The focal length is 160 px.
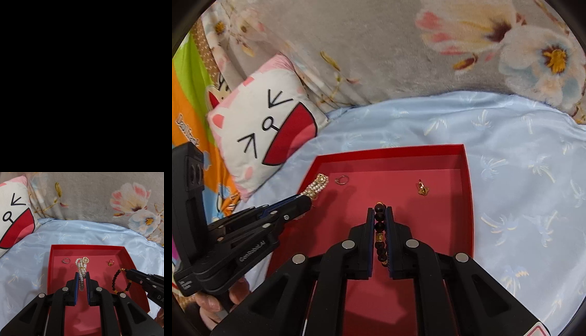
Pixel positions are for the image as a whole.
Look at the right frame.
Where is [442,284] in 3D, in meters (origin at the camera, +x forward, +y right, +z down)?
(0.048, 0.024, 0.043)

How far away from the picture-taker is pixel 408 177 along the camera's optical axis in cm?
23.8

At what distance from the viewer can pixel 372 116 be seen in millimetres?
348

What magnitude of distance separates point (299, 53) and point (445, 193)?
464 mm

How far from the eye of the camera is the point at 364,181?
0.261 meters

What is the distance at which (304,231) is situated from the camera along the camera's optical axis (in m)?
0.232

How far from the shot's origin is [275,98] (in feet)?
1.049

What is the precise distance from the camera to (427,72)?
0.868ft

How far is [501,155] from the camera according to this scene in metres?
0.190

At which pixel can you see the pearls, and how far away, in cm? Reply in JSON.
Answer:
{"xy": [319, 184], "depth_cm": 18.1}

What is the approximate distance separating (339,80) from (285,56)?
0.241 meters

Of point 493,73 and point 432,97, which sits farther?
point 432,97

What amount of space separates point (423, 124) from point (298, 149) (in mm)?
314

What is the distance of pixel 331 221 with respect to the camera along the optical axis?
9.27 inches

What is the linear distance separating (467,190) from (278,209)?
0.197 metres

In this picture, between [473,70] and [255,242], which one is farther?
[473,70]

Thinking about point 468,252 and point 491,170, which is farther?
point 491,170

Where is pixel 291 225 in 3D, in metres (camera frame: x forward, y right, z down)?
(0.212, -0.137, 0.081)
